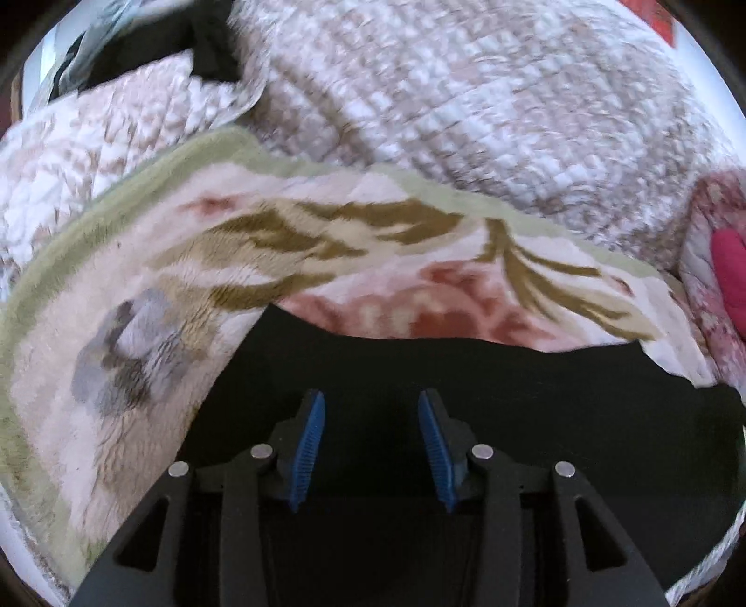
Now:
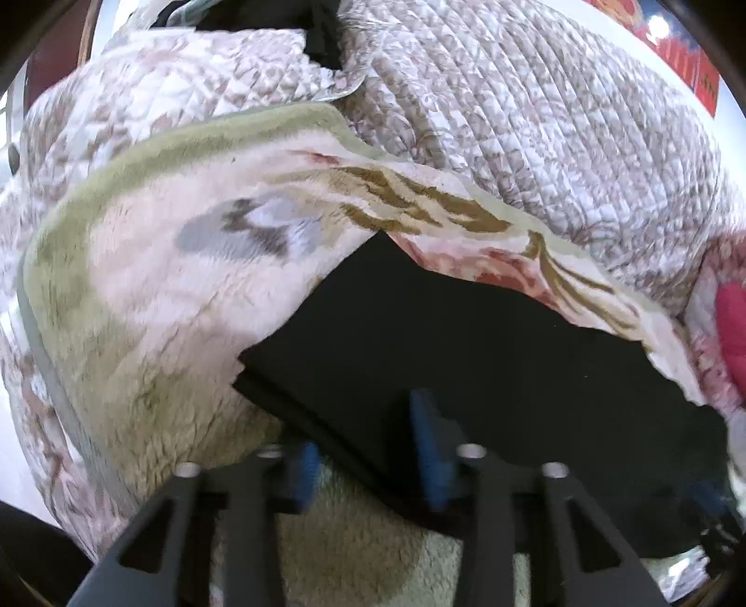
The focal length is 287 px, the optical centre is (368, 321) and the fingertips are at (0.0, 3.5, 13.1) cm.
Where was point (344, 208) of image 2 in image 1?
[215, 295]
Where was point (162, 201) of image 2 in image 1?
[56, 333]
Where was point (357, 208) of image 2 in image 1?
[233, 287]
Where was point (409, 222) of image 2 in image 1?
[316, 269]
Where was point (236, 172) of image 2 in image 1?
[122, 262]
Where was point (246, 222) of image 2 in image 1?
[119, 351]
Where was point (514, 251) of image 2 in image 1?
[467, 258]
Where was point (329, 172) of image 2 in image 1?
[203, 240]
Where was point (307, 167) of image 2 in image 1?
[191, 231]
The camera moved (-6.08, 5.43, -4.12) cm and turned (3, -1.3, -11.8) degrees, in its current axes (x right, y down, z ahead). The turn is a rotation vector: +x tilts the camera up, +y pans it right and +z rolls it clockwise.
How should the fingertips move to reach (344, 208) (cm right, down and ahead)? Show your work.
Match in image 1: (215, 295)
Lens distortion: too large to triangulate
Estimated depth ~ 18.8 cm
Right of the camera ~ -1.7 cm
Down from the camera ~ -7.8 cm
Offset = (right, down, depth) - fingertips = (-1.7, -7.8, 18.8) - (0.0, 3.5, 13.1) = (-1.7, -11.3, 5.7) cm
Between the fingers? no
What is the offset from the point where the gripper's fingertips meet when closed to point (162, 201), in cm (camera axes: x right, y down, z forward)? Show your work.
Match in image 1: (56, 333)
Lens distortion: too large to triangulate
Estimated depth ~ 15.0 cm
Right of the camera ~ -14.4 cm
Down from the camera ~ -8.4 cm
Offset = (right, down, depth) - fingertips = (-14.4, -8.4, 15.0) - (0.0, 3.5, 13.1) = (-14.4, -11.9, 1.9) cm
Between the fingers? no
